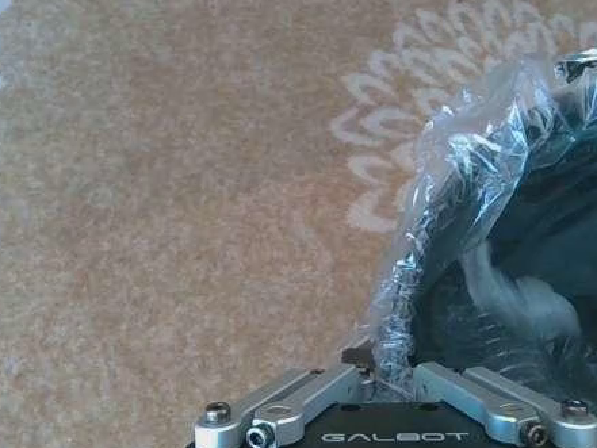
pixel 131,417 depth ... 40.0 centimetres
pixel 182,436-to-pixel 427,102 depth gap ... 15.3 centimetres
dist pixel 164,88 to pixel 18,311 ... 23.5 centimetres
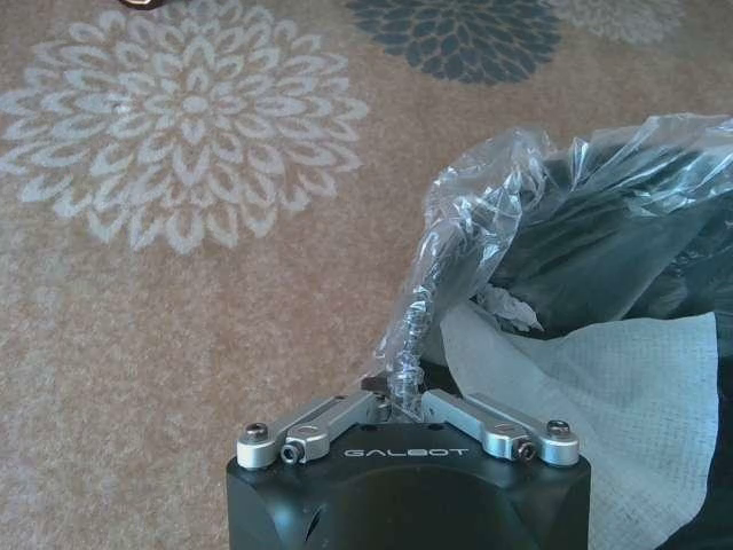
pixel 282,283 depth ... 49.5 centimetres
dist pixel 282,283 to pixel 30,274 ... 25.3 centimetres
